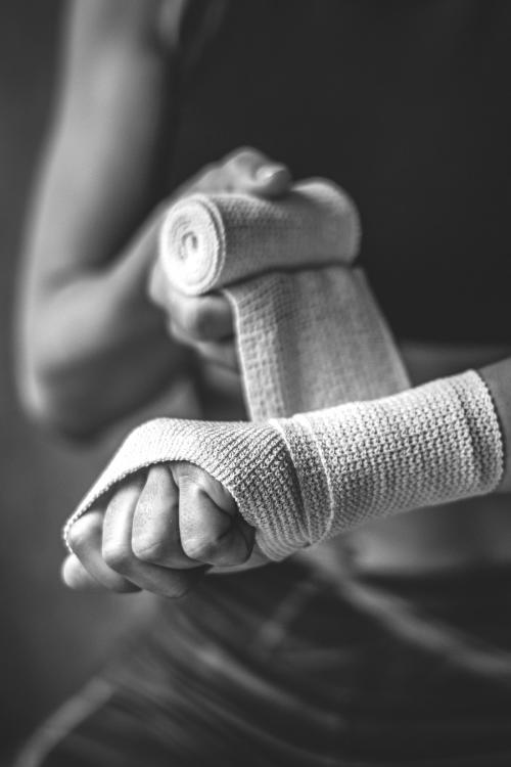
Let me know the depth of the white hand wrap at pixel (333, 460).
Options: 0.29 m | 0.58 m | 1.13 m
0.58 m
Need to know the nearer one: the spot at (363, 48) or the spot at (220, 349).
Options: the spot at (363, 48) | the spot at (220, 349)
the spot at (220, 349)
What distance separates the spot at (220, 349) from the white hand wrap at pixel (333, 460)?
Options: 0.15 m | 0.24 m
0.15 m
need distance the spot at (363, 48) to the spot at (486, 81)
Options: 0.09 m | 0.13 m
0.09 m
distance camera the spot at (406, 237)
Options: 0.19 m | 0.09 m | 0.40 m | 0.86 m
0.86 m
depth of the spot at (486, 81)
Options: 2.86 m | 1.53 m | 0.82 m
0.82 m
